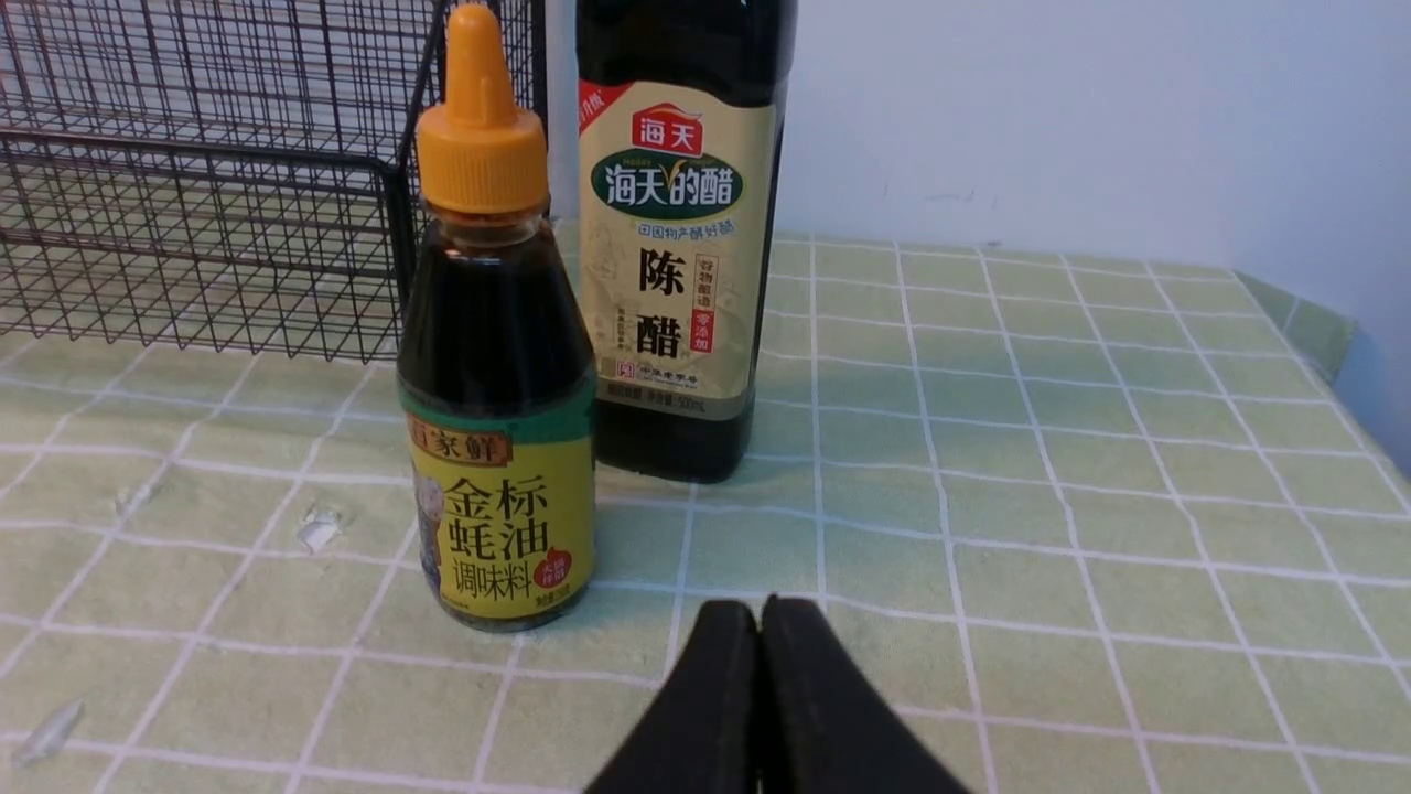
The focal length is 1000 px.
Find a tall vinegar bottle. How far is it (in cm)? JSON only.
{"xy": [674, 243], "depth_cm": 33.4}
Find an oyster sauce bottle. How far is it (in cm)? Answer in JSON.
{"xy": [497, 419], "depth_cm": 27.7}
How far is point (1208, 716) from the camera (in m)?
0.318
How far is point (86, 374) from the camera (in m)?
0.425
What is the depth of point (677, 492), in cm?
38.8
